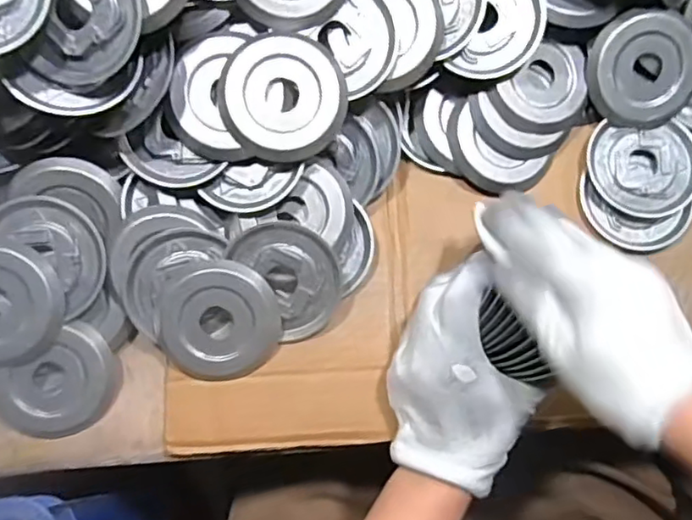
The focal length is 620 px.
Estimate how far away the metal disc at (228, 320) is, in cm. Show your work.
Endpoints: (159, 321), (281, 321)
Actual span ≈ 8.4 cm
Apparent span = 281 - 159 = 122 px
Depth = focal length × actual span / apparent span = 620 × 8.4 / 122 = 42.7 cm
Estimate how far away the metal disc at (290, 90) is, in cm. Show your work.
Endpoints: (217, 98), (347, 98)
Actual span ≈ 8.7 cm
Apparent span = 347 - 217 = 130 px
Depth = focal length × actual span / apparent span = 620 × 8.7 / 130 = 41.5 cm
